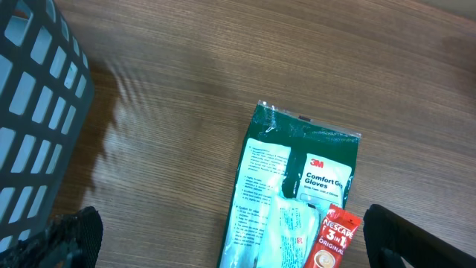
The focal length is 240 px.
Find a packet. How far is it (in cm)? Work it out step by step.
Location: (341, 223)
Opposite edges: (318, 236), (344, 249)
Apparent size = √((344 − 318)² + (249 − 236)²) = 29 px
Actual size ≈ 2.6 cm
Depth = focal length × actual size / apparent size = 240 × 2.6 / 29 = 21.5 cm
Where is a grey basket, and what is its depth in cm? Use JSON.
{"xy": [47, 88], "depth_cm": 17.6}
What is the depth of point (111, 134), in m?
0.274
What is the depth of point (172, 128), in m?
0.285
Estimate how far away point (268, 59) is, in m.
0.323
